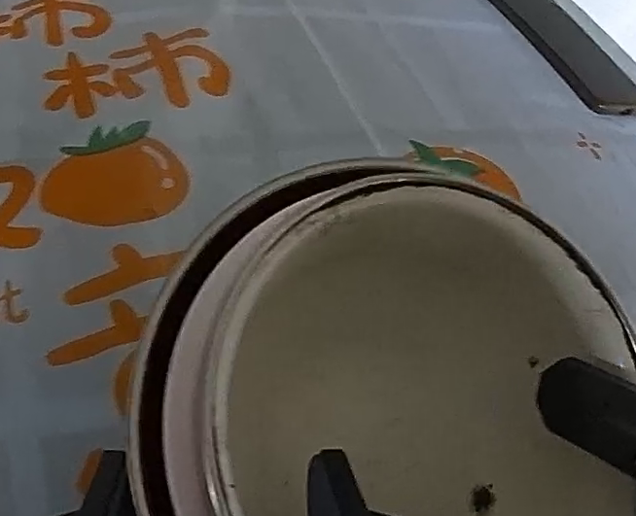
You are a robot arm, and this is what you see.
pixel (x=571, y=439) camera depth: 128 millimeters
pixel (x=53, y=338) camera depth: 169 millimeters
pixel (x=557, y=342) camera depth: 144 millimeters
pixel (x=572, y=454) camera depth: 137 millimeters
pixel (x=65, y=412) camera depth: 157 millimeters
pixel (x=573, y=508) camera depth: 130 millimeters
